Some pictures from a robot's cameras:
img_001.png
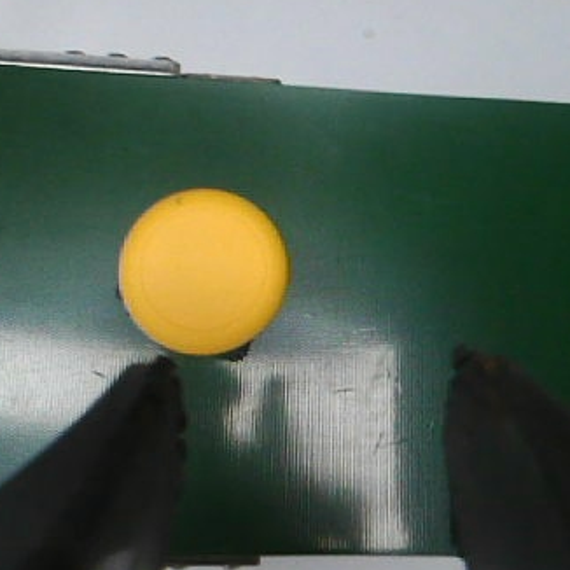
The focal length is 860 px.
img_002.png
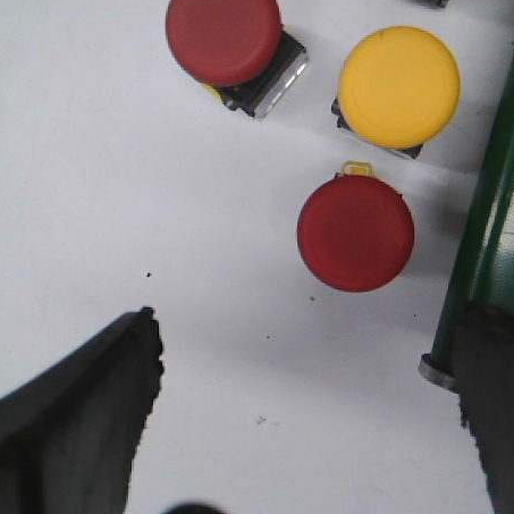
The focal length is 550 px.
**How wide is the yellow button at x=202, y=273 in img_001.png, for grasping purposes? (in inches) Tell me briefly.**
Looks like 1.5 inches.

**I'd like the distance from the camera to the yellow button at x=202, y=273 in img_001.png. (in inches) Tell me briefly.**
Close to 7.4 inches.

